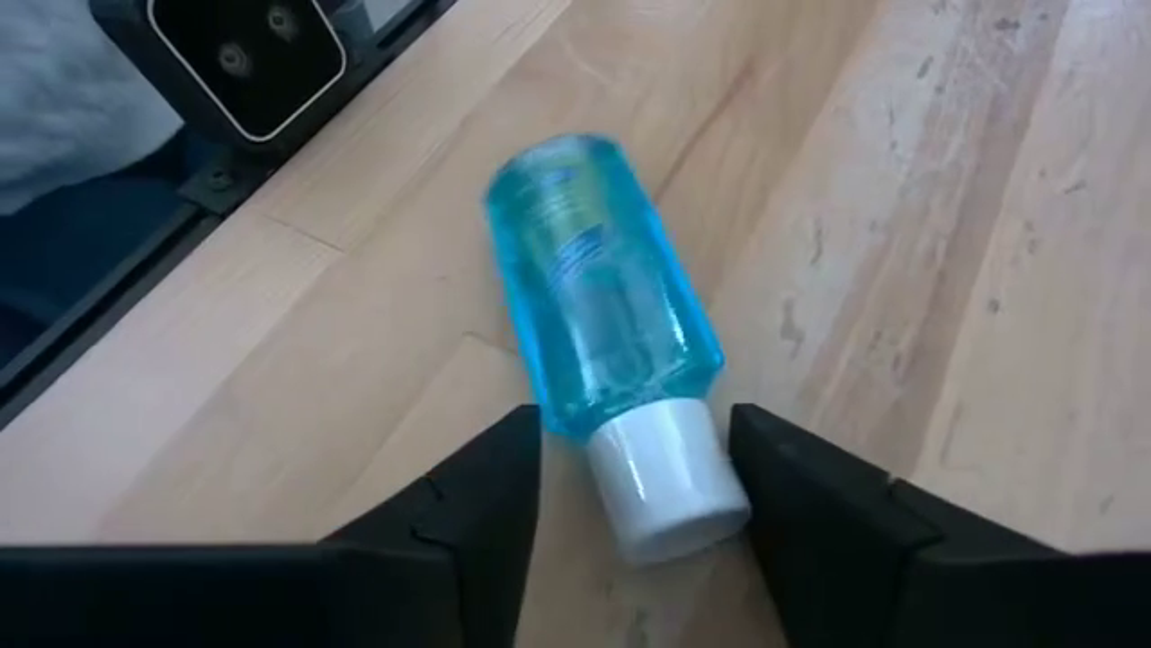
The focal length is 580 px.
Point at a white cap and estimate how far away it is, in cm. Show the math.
Pixel: (666, 472)
Endpoints: (642, 407), (692, 552)
Apparent size = sqrt((692 - 642)^2 + (552 - 407)^2) = 153 px
Real size: about 2.6 cm
Distance = focal length * real size / apparent size = 580 * 2.6 / 153 = 9.9 cm
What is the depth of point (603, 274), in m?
0.11
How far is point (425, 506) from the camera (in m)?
0.07
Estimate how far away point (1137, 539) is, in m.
0.09
